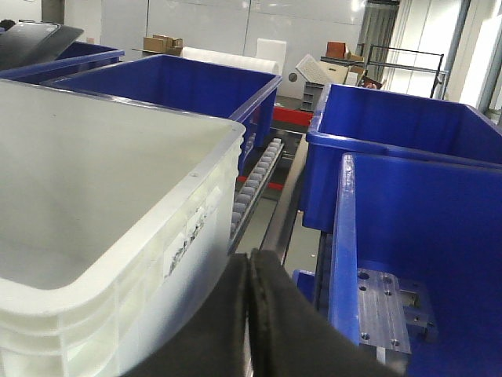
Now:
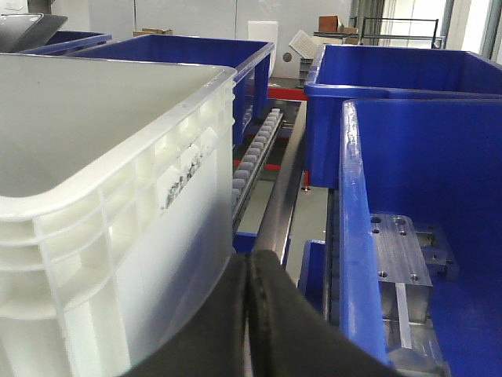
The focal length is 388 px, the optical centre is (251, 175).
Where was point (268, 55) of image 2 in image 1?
[275, 90]
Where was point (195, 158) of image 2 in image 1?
[200, 219]
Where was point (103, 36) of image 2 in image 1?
[116, 52]
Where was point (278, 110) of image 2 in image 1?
[279, 140]
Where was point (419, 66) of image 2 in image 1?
[419, 114]
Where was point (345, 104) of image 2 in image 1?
[345, 156]
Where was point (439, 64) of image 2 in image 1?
[438, 114]
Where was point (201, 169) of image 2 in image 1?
[203, 228]
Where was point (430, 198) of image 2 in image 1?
[417, 254]
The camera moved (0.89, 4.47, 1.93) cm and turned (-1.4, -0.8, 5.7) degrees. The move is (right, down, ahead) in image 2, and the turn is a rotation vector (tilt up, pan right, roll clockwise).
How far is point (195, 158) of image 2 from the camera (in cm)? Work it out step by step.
Match in image 1: (200, 219)
Lens distortion: small
Without the rotation = (200, 219) rotated by (1.4, 0.8, -5.7) degrees = (210, 214)
Shift in y = 214 - 158 = 56 px
Pixels from centre = 214 - 175 = 39 px
Depth = (focal length * move down - pixels from centre * move ahead) / shift = (388 * 4.47 - 39 * 1.93) / 56 = (1734.36 - 75.27) / 56 = 1659.09 / 56 = 29.6 cm
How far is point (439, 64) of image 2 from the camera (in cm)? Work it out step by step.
Match in image 1: (438, 114)
Lens distortion: small
Without the rotation = (438, 114) rotated by (1.4, 0.8, -5.7) degrees = (438, 85)
Shift in y = 85 - 64 = 21 px
Pixels from centre = 85 - 175 = -90 px
Depth = (focal length * move down - pixels from centre * move ahead) / shift = (388 * 4.47 - (-90) * 1.93) / 21 = (1734.36 - (-173.7)) / 21 = 1908.06 / 21 = 90.9 cm
